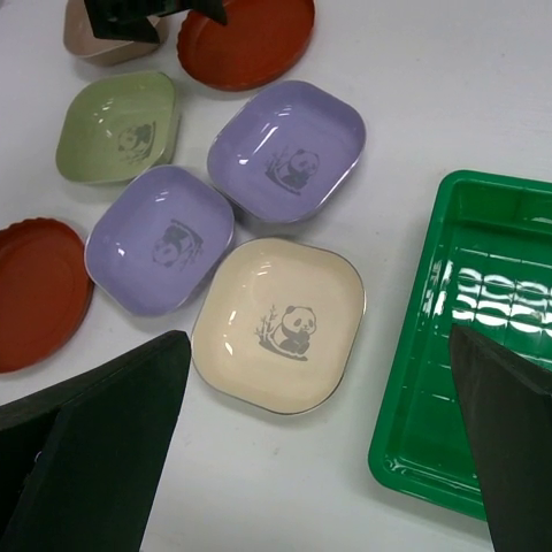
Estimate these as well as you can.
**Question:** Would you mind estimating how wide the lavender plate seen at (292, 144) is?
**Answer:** 5.1 inches

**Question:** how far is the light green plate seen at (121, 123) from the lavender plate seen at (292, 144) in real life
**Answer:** 8.9 inches

